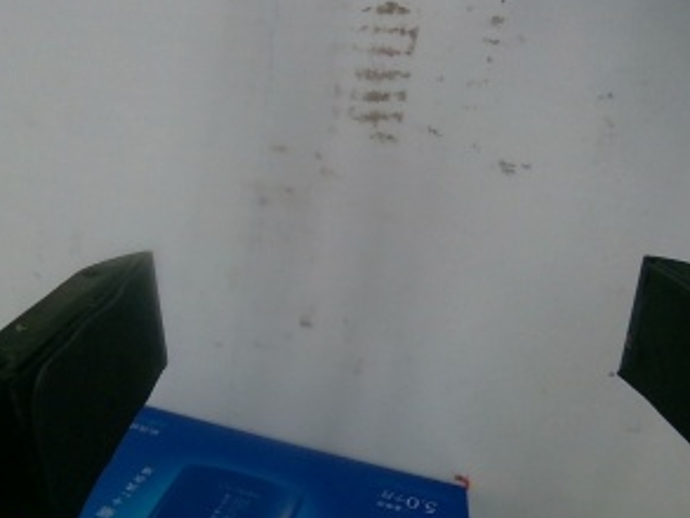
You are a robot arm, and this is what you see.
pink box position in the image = Not in this picture.
